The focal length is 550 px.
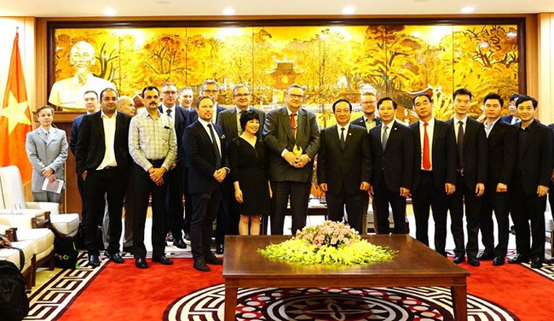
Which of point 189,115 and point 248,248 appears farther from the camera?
point 189,115

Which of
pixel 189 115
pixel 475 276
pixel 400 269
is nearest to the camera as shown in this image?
pixel 400 269

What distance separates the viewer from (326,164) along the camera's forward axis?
562 cm

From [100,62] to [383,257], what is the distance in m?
7.54

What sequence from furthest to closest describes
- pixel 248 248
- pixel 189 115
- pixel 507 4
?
pixel 507 4 > pixel 189 115 > pixel 248 248

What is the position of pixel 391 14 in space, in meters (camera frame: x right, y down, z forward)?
(2.03, -2.59, 9.67)

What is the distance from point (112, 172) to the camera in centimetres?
554

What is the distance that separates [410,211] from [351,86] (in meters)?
2.47

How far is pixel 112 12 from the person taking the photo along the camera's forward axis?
30.6 feet

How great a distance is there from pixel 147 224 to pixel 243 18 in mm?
3959

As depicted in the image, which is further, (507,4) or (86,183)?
(507,4)

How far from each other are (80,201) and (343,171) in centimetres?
556

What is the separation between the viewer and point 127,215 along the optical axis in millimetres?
5992

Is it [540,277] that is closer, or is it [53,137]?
[540,277]

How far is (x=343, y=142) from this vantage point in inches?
218

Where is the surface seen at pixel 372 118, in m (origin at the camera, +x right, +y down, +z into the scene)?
(1.06, -0.47, 6.07)

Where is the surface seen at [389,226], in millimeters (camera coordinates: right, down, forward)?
(1172, 691, 5711)

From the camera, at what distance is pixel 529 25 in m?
9.68

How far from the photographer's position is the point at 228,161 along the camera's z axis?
5.48 m

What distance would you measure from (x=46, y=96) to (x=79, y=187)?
12.9ft

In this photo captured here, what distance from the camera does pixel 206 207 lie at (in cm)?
535

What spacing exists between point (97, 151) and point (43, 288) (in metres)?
1.51

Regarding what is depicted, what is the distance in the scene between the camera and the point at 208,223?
17.8ft
